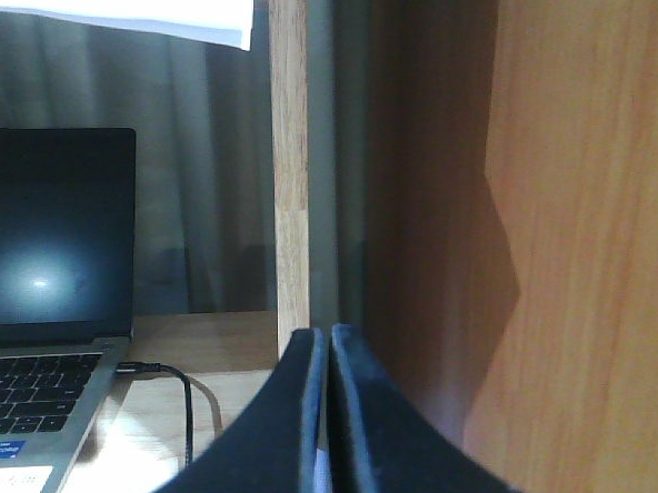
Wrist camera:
i need the depth for the spot at (462, 138) -> About 40.1 centimeters
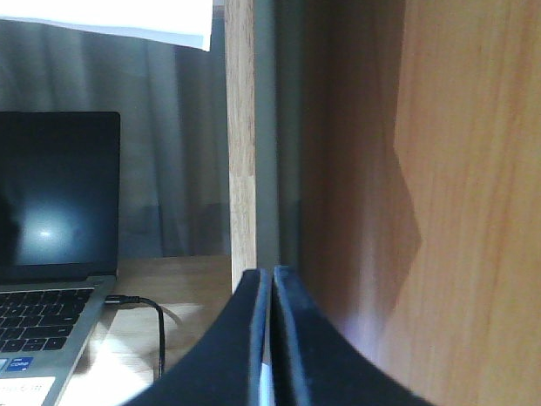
i need the depth for the wooden side panel @ (459, 171) -> About 27.9 centimeters
